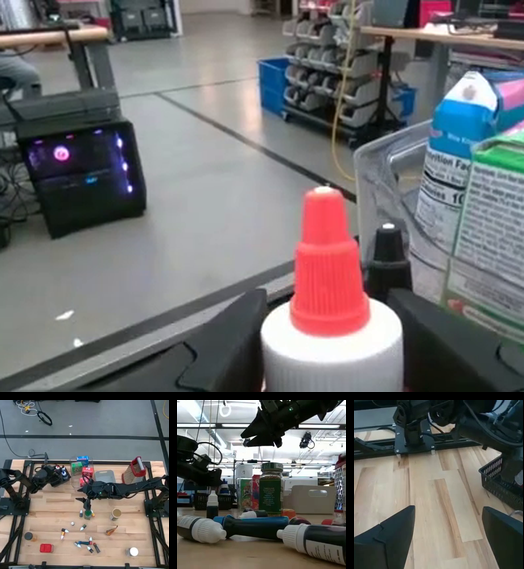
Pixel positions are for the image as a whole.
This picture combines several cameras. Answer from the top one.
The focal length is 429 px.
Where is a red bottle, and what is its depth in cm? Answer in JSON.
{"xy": [330, 391], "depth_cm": 7.4}
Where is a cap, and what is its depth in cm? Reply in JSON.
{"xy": [326, 265], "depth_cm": 7.7}
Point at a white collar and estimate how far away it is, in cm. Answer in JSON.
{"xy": [330, 351], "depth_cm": 7.5}
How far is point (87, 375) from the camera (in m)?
0.204
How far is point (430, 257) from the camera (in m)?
0.190
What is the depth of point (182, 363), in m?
0.068
